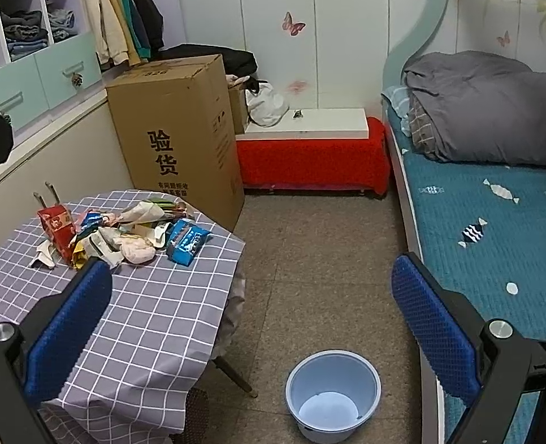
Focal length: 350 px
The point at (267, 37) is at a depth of 169.6 cm.
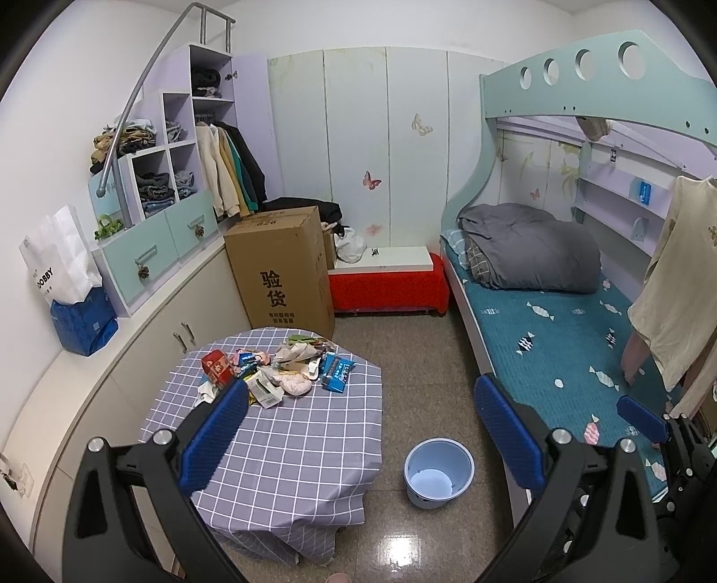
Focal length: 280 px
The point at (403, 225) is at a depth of 189.7 cm.
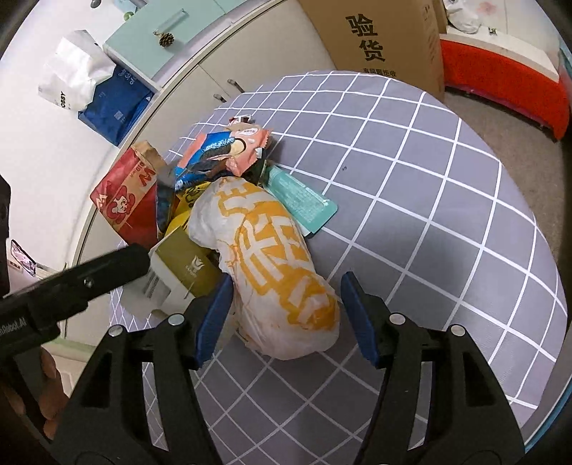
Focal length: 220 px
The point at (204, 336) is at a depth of 6.7 cm.
